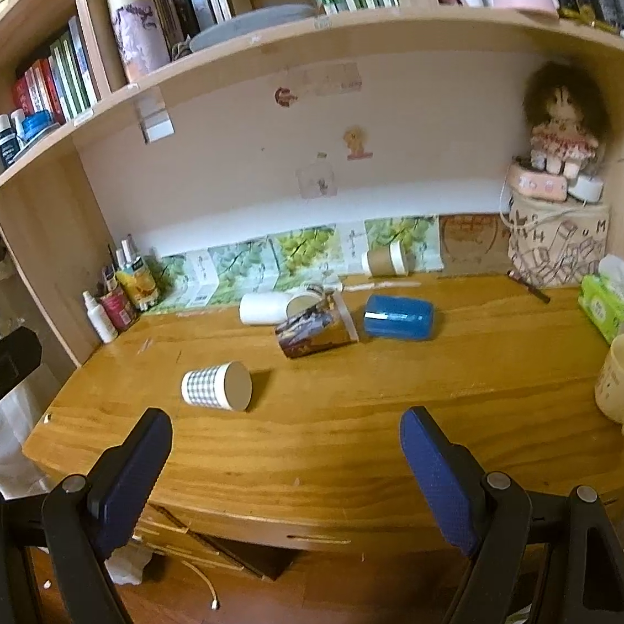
**Hey, how wide's the blue cup at [391, 316] (millimetres)? Roughly is fine.**
62 mm

**Quick check: width of the white cup at [216, 386] (millimetres)? Roughly is fine.**
59 mm

**Check the length of the white cup at [216, 386]. Use millimetres. Roughly is fine.**
103 mm

**Before I go further, how long is the blue cup at [391, 316] (millimetres)? Roughly is fine.**
103 mm

**What's the camera depth reading for the white cup at [216, 386] (millimetres)? Roughly is fine.**
443 mm

